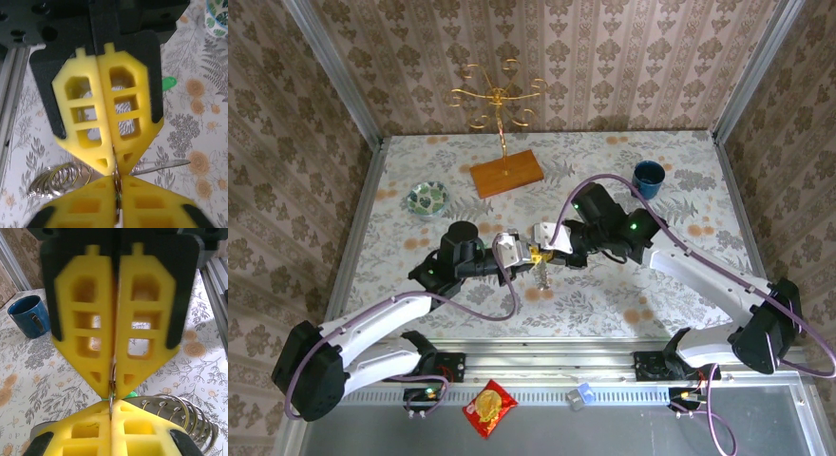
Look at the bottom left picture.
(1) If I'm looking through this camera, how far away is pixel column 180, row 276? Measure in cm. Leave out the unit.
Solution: 6.2
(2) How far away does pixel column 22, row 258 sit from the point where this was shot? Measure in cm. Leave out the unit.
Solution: 73.0
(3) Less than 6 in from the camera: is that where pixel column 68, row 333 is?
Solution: Yes
